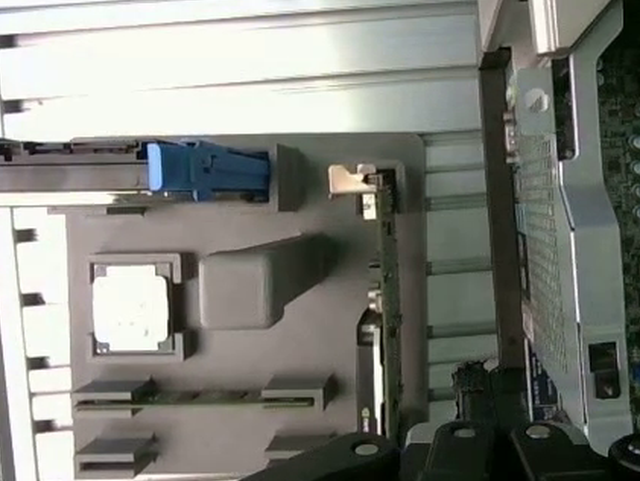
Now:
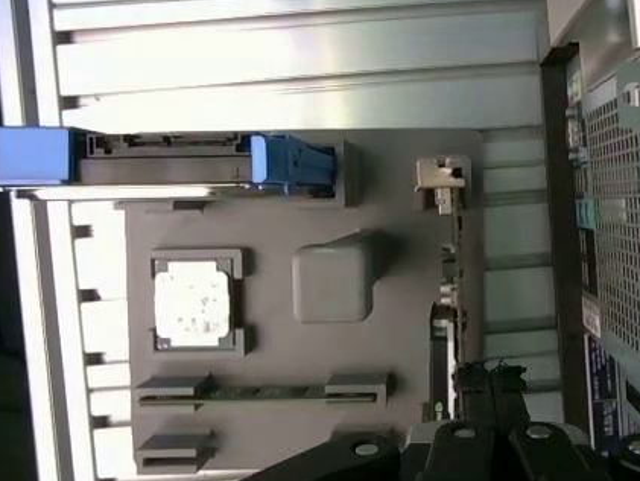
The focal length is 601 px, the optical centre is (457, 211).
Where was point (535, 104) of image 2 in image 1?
[477, 108]
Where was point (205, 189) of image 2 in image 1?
[110, 196]
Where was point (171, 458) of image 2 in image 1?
[108, 463]
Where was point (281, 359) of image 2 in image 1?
[222, 364]
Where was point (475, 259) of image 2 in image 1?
[416, 263]
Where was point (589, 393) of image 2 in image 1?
[529, 398]
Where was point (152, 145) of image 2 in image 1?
[53, 152]
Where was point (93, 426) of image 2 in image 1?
[35, 431]
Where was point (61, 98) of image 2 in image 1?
[3, 102]
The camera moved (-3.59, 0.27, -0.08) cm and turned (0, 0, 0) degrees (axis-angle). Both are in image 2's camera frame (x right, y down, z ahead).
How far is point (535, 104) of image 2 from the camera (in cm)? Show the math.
Same point in image 1: (477, 108)
Lens distortion: small
Corrected for the turn = (477, 108) rotated by (0, 0, 0) degrees = (477, 108)
Parallax in x = 477 - 535 = -58 px
Pixels from centre = 477 - 457 = 20 px
Depth = (focal length * move right - pixels from centre * move ahead) / parallax = (601 * (-3.59) - 20 * (-0.08)) / (-58) = (-2157.59 - (-1.6)) / (-58) = -2155.99 / (-58) = 37.2 cm
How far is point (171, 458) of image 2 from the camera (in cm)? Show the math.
Same point in image 1: (108, 463)
Lens distortion: small
Corrected for the turn = (108, 463) rotated by (0, 0, 0) degrees = (108, 463)
Parallax in x = 108 - 171 = -63 px
Pixels from centre = 108 - 457 = -349 px
Depth = (focal length * move right - pixels from centre * move ahead) / parallax = (601 * (-3.59) - (-349) * (-0.08)) / (-63) = (-2157.59 - 27.92) / (-63) = -2185.51 / (-63) = 34.7 cm
